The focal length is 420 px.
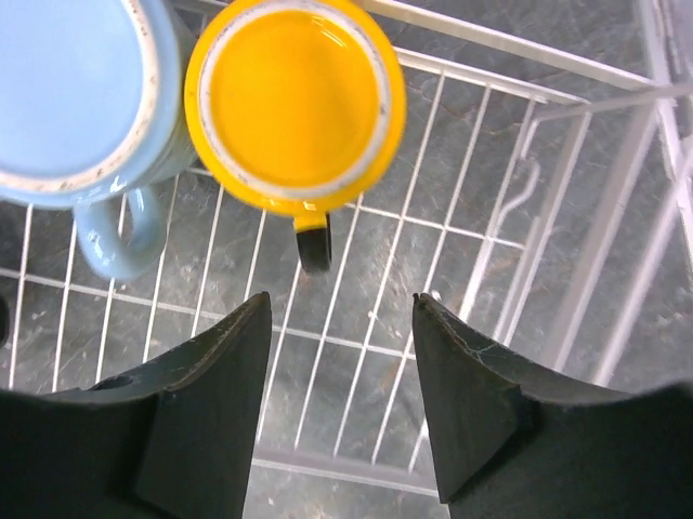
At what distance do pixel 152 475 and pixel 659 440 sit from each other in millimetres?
64

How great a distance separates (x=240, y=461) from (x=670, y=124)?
34.2 cm

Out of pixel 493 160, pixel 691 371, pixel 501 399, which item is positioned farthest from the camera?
pixel 691 371

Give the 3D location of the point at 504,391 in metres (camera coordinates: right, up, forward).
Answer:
(0.026, -0.022, 0.070)

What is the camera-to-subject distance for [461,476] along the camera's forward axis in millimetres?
91

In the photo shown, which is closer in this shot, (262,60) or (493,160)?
(262,60)

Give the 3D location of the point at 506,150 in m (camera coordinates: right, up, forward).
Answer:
(0.109, 0.075, 0.288)

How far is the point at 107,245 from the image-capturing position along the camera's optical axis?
0.573 feet

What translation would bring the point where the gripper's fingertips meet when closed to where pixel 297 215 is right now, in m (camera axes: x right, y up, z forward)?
(-0.017, 0.034, 0.015)

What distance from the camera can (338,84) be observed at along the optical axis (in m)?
0.150

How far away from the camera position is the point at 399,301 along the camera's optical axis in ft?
1.011

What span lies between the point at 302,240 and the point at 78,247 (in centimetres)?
20.2

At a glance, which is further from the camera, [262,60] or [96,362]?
[96,362]

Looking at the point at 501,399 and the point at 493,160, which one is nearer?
the point at 501,399

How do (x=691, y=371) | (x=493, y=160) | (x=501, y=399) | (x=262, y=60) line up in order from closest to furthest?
1. (x=501, y=399)
2. (x=262, y=60)
3. (x=493, y=160)
4. (x=691, y=371)

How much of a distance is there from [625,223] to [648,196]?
24mm

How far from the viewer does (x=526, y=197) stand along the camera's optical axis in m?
0.296

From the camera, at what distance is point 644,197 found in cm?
29.9

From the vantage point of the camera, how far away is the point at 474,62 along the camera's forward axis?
10.82 inches

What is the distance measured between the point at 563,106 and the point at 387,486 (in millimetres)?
315

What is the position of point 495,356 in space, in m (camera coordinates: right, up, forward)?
(0.032, -0.021, 0.091)

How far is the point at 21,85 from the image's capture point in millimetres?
147

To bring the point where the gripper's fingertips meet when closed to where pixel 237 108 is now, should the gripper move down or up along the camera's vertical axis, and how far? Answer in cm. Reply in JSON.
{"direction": "up", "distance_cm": 7.1}

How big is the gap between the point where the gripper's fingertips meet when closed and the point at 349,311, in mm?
160

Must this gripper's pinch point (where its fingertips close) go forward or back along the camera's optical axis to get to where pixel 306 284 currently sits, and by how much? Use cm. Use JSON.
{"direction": "forward", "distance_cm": 15.3}

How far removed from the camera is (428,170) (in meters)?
0.289
